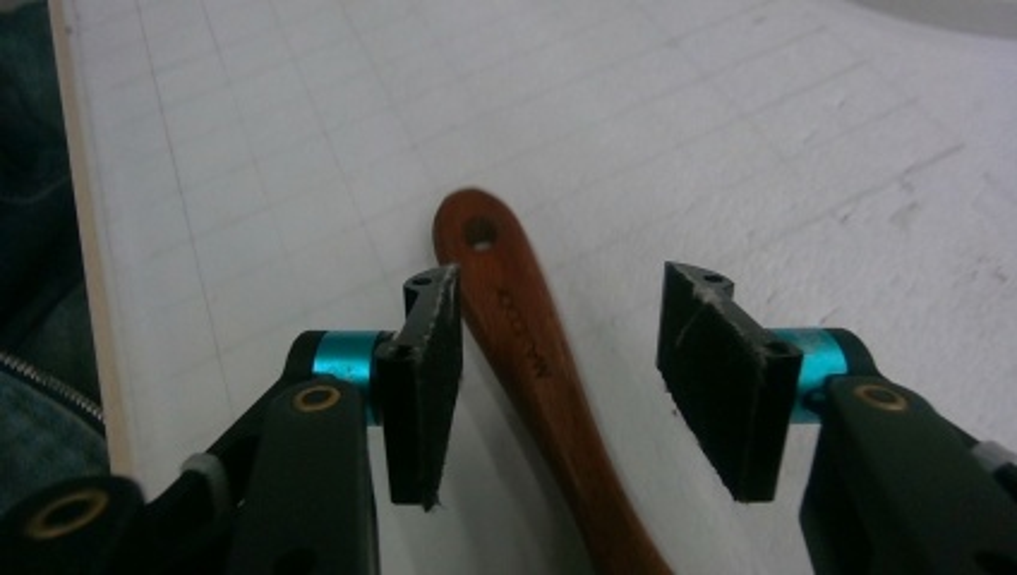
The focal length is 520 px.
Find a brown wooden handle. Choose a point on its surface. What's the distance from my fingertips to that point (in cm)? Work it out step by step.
Where the fingertips would meet: at (550, 316), depth ≈ 11.2 cm
Brown wooden handle: at (480, 240), depth ≈ 13.9 cm
Forward = object depth − fingertip depth = 13.9 − 11.2 = 2.7 cm
Right of the fingertips ≈ -1.6 cm
Down from the fingertips ≈ -1.9 cm
Total distance = √(forward² + right² + down²) = √(2.7² + (-1.6)² + (-1.9)²) = 3.7 cm
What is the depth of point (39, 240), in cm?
25.4
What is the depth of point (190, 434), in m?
0.129
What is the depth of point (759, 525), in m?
0.112
